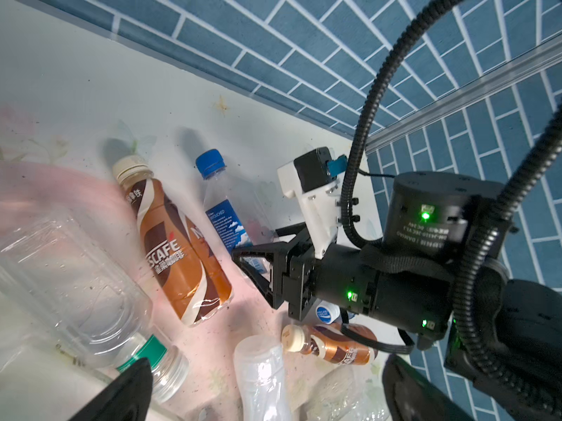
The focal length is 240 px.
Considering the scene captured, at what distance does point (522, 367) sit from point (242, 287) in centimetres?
26.0

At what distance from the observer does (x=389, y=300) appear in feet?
0.645

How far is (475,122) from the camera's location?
1.938ft

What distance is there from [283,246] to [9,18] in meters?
0.322

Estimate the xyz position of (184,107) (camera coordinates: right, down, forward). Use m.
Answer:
(-0.131, -0.127, 0.320)

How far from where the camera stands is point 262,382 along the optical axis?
24.1cm

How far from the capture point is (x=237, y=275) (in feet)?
1.020

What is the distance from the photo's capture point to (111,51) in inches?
10.75

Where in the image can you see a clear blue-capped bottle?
[226,215]

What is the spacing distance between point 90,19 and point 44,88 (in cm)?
11.8

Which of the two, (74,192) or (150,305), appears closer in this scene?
(150,305)

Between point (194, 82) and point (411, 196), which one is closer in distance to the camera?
point (411, 196)

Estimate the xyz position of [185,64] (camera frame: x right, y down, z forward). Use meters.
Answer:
(-0.142, -0.200, 0.357)

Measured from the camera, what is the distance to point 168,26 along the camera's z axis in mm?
310

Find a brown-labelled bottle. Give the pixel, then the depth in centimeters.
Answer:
(179, 247), 21.3 centimeters

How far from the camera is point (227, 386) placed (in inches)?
10.38

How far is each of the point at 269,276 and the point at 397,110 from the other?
1.810 ft

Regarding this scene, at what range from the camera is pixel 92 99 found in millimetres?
246

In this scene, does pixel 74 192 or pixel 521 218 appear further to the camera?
pixel 521 218
